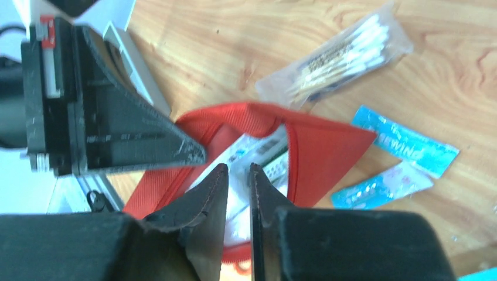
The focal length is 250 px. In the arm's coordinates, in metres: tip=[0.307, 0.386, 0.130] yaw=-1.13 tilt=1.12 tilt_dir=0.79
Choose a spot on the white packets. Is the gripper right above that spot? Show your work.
White packets: at (258, 152)
Going straight down, the gripper lands at: (274, 169)
Offset right in the image ≈ -0.007 m
Offset up in the image ≈ 0.013 m
Image right, in the arm's axes = (cos(yaw), sin(yaw)) = (cos(-1.13), sin(-1.13)) = (0.427, -0.904)
Image up, in the arm's axes = (-sin(yaw), cos(yaw)) = (0.904, 0.427)
Move = offset right × image right + offset up × image up = -0.007 × (0.427, -0.904) + 0.013 × (0.904, 0.427) = (0.009, 0.012) m
New position = tip + move = (0.307, 0.386) + (0.009, 0.012) = (0.316, 0.398) m
Length of the move = √(0.009² + 0.012²) = 0.015 m
Lined up (within 0.02 m)? 0.015 < 0.02, so yes
